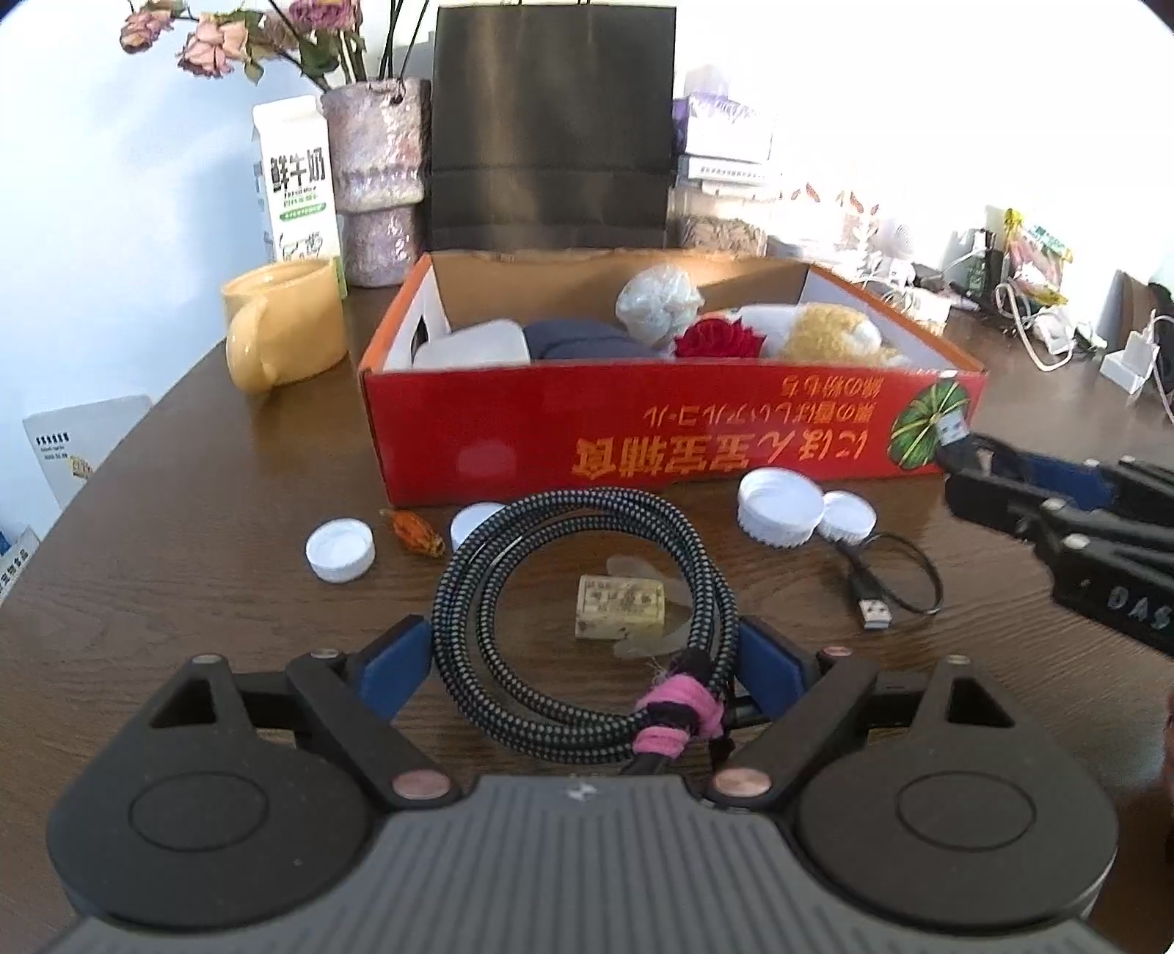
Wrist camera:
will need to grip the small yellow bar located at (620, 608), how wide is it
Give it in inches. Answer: Approximately 1.3 in
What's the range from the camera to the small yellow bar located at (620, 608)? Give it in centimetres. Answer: Approximately 19.0 cm
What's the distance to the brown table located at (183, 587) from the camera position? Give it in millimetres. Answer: Approximately 200 mm
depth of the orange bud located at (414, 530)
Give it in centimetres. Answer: Approximately 22.4 cm
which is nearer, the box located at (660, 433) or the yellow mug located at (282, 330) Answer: The box
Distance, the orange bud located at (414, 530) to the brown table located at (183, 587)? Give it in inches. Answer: Approximately 4.7 in
